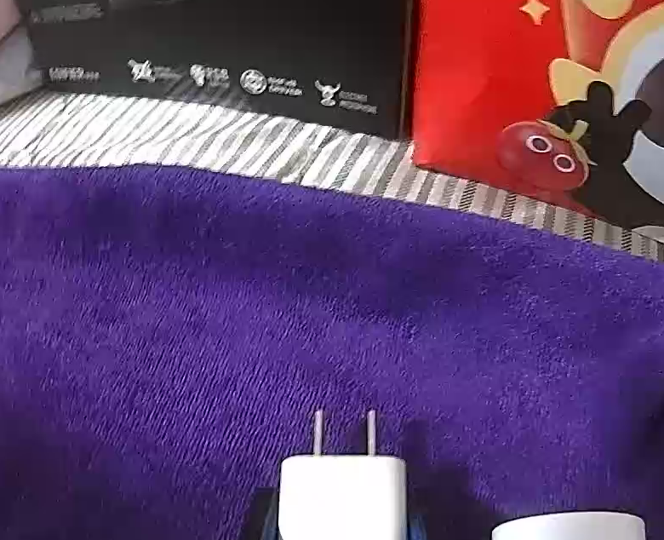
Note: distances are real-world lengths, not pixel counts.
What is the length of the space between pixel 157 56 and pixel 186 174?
0.362 ft

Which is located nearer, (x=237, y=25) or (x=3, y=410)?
(x=3, y=410)

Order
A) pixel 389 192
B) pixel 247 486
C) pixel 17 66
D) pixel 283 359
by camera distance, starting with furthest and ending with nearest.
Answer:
pixel 17 66, pixel 389 192, pixel 283 359, pixel 247 486

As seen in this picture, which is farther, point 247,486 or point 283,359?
point 283,359

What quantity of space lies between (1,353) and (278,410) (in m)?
0.10

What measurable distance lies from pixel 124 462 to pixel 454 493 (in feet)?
0.29

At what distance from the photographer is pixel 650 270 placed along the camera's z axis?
120mm

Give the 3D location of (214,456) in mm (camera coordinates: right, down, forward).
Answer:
(-31, 48, 129)

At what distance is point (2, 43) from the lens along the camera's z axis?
239 mm

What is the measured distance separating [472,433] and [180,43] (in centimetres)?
19.8

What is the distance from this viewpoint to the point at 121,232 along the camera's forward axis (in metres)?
0.16

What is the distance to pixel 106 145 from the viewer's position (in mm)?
229

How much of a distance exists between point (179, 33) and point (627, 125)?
181mm

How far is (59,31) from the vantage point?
0.23 m

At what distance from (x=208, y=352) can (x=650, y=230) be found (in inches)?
6.08

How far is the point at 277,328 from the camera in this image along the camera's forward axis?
0.15 metres

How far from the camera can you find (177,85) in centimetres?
23.4

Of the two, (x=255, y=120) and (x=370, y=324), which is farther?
(x=255, y=120)

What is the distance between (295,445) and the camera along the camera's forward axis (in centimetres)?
13.0

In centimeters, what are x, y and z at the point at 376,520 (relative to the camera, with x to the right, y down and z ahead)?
(0.9, 4.9, 9.5)

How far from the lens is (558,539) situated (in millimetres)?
82

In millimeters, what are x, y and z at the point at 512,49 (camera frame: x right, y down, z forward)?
(54, -70, 145)

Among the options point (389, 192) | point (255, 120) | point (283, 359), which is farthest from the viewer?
point (255, 120)
